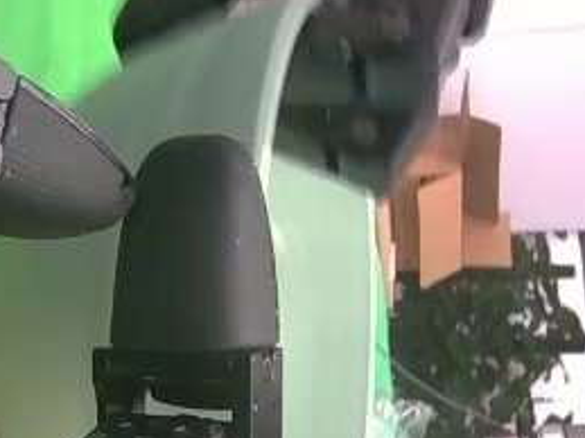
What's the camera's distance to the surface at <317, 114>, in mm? It's about 234 mm away.
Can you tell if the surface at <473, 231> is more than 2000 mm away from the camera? Yes.
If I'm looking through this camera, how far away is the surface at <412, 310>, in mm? 5166 mm or so.
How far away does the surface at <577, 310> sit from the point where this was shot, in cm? The camera is 577.4 cm from the surface at <577, 310>.
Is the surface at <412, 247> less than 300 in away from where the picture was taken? Yes.
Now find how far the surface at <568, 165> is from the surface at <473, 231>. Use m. approx 0.390 m
